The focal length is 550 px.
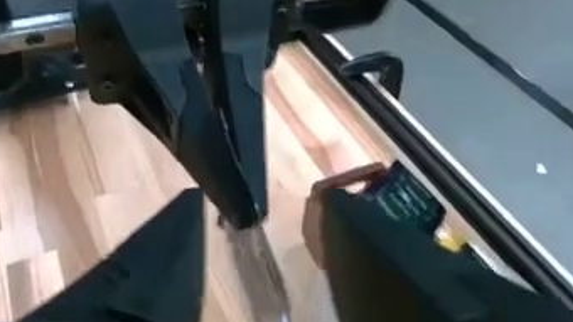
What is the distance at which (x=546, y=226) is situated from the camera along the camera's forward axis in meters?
1.671

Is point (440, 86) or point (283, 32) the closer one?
point (283, 32)

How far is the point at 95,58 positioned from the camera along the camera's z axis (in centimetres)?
17.2

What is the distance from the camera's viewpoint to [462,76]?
216.8 centimetres

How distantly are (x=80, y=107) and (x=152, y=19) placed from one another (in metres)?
0.492

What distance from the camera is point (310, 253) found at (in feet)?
1.629

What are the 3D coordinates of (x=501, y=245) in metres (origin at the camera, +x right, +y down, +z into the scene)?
(0.187, 0.073, 0.512)

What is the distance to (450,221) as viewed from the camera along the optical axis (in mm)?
537

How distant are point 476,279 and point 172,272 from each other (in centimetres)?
3.8

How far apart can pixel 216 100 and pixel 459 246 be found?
28.4 cm

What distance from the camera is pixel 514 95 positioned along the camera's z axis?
2108 millimetres

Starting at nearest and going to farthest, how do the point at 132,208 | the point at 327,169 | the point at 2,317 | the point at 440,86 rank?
the point at 2,317, the point at 132,208, the point at 327,169, the point at 440,86

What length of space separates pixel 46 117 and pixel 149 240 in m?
0.575

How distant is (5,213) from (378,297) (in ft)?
1.645

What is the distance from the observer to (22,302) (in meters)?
0.435

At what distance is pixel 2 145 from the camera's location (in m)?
0.557

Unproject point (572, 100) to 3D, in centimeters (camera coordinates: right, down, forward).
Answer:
(103.3, -22.7, 210.5)

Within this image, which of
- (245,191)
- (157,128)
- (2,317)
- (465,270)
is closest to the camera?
(465,270)

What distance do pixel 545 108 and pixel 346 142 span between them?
169.8cm

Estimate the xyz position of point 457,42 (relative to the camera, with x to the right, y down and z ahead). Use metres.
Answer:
(0.707, -0.497, 2.343)

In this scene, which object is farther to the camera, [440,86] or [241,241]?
[440,86]

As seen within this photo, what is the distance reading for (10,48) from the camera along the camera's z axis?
0.563 ft

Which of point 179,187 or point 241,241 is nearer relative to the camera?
point 241,241
